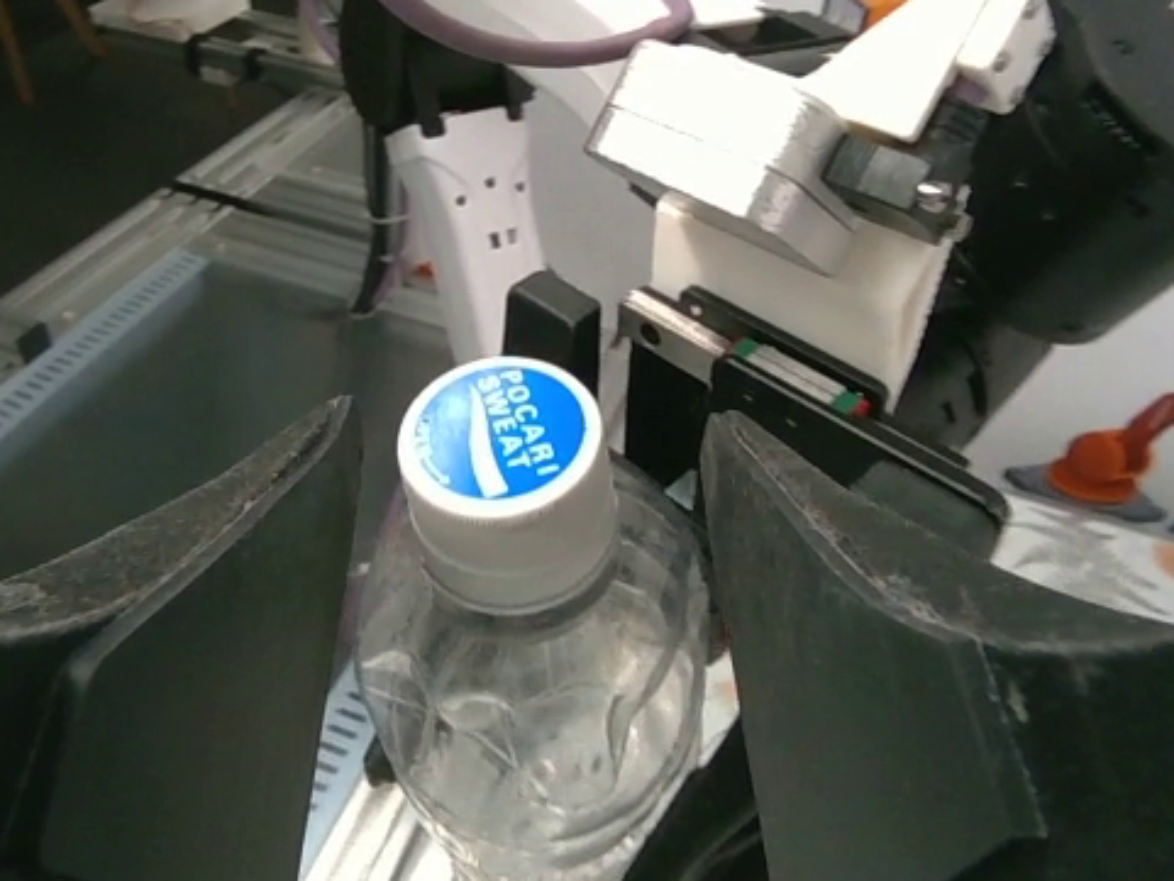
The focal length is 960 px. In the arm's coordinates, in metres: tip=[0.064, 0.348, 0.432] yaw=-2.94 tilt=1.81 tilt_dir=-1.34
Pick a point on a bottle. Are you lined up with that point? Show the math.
Bottle: at (533, 591)
Going straight down, the gripper lands at: (530, 429)
Offset right in the image ≈ 0.002 m
Offset up in the image ≈ -0.025 m
Image right, in the arm's axes = (cos(yaw), sin(yaw)) = (cos(-2.94), sin(-2.94)) = (-0.980, -0.200)
Image up, in the arm's axes = (-sin(yaw), cos(yaw)) = (0.200, -0.980)
Move = offset right × image right + offset up × image up = 0.002 × (-0.980, -0.200) + (-0.025) × (0.200, -0.980) = (-0.007, 0.024) m
New position = tip + move = (0.064, 0.348) + (-0.007, 0.024) = (0.057, 0.372) m
Distance to move = √((-0.007)² + 0.024²) = 0.025 m
Lined up (within 0.02 m)? 0.025 ≥ 0.02, so no
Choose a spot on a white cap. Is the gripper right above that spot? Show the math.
White cap: at (501, 455)
Going straight down, the gripper lands at: (530, 429)
Offset right in the image ≈ -0.004 m
Offset up in the image ≈ -0.016 m
Image right, in the arm's axes = (cos(yaw), sin(yaw)) = (cos(-2.94), sin(-2.94)) = (-0.980, -0.200)
Image up, in the arm's axes = (-sin(yaw), cos(yaw)) = (0.200, -0.980)
Move = offset right × image right + offset up × image up = -0.004 × (-0.980, -0.200) + (-0.016) × (0.200, -0.980) = (0.001, 0.016) m
New position = tip + move = (0.064, 0.348) + (0.001, 0.016) = (0.065, 0.364) m
Distance to move = √(0.001² + 0.016²) = 0.016 m
Lined up (within 0.02 m)? 0.016 < 0.02, so yes
